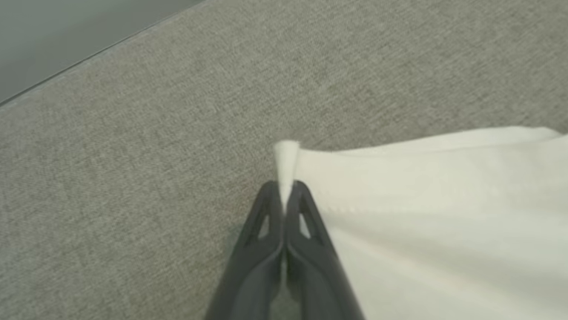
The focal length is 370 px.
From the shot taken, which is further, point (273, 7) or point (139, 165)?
point (273, 7)

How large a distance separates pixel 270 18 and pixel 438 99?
8.0 cm

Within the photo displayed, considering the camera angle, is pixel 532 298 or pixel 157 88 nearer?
pixel 532 298

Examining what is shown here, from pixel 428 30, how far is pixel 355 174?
0.244ft

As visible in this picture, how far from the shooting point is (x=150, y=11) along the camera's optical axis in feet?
1.484

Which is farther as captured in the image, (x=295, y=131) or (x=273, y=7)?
(x=273, y=7)

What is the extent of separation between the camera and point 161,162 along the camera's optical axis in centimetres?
13.3

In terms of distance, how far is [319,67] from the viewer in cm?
14.9

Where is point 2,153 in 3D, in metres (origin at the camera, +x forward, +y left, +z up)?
(0.140, 0.113, 0.003)

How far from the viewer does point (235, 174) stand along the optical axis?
0.131m

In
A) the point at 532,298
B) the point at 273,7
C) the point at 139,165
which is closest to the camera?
the point at 532,298

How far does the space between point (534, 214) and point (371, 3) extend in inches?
4.23

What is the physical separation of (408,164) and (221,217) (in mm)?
68

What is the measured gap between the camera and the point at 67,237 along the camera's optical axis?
12.3 centimetres

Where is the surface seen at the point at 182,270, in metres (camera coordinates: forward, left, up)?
(0.117, 0.033, -0.037)

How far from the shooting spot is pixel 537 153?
12.9 centimetres

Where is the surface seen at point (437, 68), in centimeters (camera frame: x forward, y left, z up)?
(14.6, -6.1, 3.6)

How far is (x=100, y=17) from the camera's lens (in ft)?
1.388

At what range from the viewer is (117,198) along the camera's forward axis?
0.421 feet

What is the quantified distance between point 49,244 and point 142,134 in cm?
5.1

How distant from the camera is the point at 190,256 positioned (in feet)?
0.391

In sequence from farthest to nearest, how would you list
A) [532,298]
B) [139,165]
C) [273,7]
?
1. [273,7]
2. [139,165]
3. [532,298]

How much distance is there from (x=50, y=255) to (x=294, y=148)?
0.093 meters
